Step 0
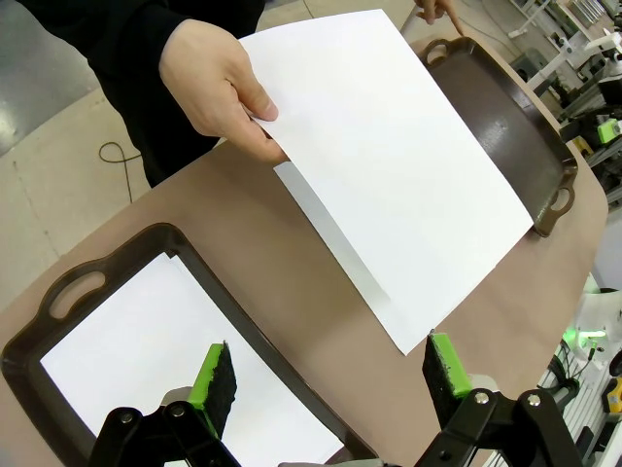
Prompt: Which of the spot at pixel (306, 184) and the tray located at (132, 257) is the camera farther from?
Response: The spot at pixel (306, 184).

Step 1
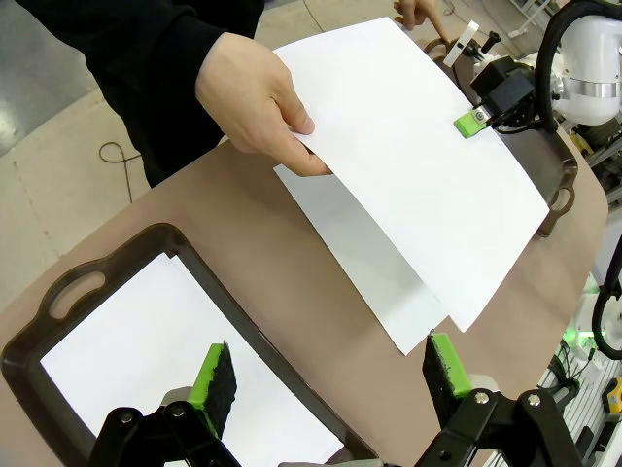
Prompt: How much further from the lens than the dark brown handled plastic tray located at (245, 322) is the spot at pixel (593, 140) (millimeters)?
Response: 1475 mm.

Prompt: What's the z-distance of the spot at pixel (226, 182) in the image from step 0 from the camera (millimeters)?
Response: 430 mm.

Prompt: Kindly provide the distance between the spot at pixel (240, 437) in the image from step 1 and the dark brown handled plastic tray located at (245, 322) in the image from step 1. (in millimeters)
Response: 133 mm.

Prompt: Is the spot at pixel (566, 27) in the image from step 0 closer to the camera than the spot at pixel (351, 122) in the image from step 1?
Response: No.

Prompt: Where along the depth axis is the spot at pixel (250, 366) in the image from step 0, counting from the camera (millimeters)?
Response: 368 mm.

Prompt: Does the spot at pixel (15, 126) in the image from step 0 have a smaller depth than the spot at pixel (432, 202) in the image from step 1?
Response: No.

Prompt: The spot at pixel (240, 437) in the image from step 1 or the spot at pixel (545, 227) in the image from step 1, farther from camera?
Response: The spot at pixel (545, 227) in the image from step 1.

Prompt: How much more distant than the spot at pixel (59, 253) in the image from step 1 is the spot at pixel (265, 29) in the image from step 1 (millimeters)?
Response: 568 mm.

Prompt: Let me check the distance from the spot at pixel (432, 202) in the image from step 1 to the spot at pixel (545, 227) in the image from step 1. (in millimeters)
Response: 388 mm.

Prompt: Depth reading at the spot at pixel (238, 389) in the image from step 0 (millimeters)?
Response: 358 mm.

